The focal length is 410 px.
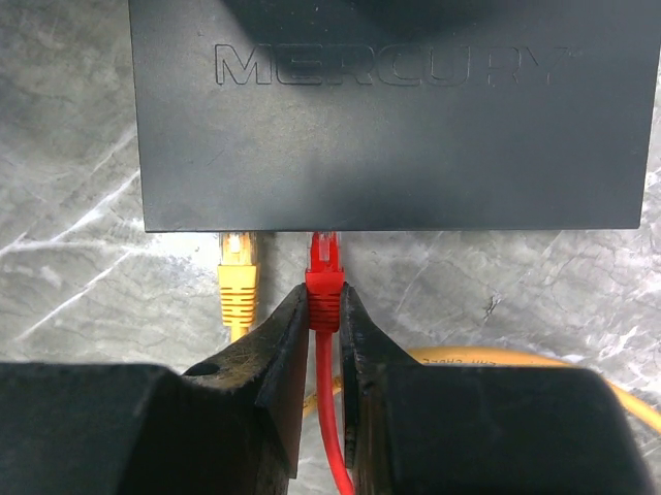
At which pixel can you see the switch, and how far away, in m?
[392,133], 0.123 m

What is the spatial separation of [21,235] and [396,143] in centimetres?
14.2

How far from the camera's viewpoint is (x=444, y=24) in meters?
0.12

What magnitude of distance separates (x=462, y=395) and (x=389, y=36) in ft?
0.37

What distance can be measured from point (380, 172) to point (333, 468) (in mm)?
112

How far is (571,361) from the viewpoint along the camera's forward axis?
165 millimetres

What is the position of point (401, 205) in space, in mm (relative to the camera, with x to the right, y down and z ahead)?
(20, -12, 127)

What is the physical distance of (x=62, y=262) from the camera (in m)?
0.15

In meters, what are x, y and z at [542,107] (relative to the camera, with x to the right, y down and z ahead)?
(0.063, -0.042, 0.124)

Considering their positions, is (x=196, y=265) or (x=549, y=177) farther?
(x=196, y=265)

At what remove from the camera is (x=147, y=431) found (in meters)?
0.03

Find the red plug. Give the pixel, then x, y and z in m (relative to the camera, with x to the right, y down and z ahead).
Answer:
[324, 259], at (-0.005, 0.005, 0.140)

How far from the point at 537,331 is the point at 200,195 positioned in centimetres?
13.8

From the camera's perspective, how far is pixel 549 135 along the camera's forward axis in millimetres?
125

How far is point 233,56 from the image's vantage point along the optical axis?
0.389ft

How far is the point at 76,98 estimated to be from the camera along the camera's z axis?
143mm

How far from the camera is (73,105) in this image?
14.4cm

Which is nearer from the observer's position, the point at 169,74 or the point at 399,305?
the point at 169,74

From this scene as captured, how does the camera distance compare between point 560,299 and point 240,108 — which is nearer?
point 240,108
